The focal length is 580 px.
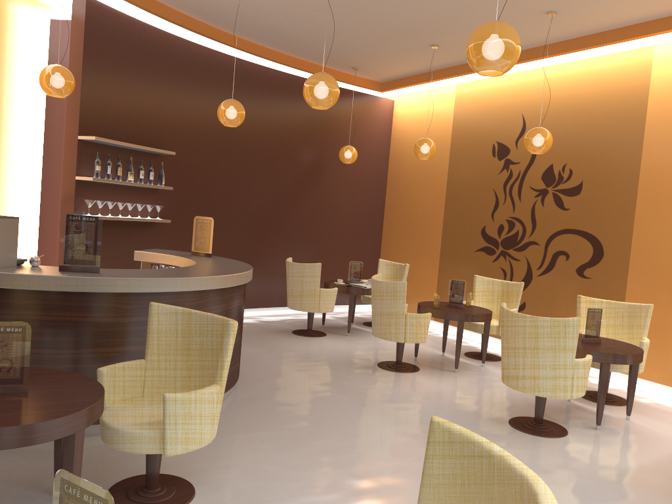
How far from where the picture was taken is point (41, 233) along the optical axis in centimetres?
750

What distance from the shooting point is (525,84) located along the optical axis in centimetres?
807

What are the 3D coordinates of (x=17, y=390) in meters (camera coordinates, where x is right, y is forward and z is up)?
(-1.49, 2.73, -0.65)

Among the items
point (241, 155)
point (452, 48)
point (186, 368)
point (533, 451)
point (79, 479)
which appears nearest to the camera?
point (79, 479)

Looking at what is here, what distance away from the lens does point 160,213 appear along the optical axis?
7644mm

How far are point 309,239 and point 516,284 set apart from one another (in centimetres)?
356

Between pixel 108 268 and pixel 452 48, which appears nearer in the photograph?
pixel 108 268

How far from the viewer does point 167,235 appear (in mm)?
7770

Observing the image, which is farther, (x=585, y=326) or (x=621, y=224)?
(x=621, y=224)

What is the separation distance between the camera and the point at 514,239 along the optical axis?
8.12m

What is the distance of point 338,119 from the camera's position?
32.1 feet

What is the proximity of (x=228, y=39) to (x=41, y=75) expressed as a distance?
3.29m

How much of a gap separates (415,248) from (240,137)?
11.2 ft

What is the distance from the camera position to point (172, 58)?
7550 mm

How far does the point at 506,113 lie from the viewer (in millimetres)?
8332

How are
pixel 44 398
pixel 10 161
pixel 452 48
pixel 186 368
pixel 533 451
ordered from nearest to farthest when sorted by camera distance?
pixel 44 398, pixel 186 368, pixel 533 451, pixel 10 161, pixel 452 48

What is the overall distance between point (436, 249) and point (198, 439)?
6.86 meters

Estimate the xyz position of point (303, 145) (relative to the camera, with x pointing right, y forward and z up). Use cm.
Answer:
(-52, 940, 172)

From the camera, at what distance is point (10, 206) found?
21.5ft

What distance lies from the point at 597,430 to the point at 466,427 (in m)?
1.19

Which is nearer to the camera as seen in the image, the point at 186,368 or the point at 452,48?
the point at 186,368

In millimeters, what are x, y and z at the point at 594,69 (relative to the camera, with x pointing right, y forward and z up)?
(3202, 7216, 2258)

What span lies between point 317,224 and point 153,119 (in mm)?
3323
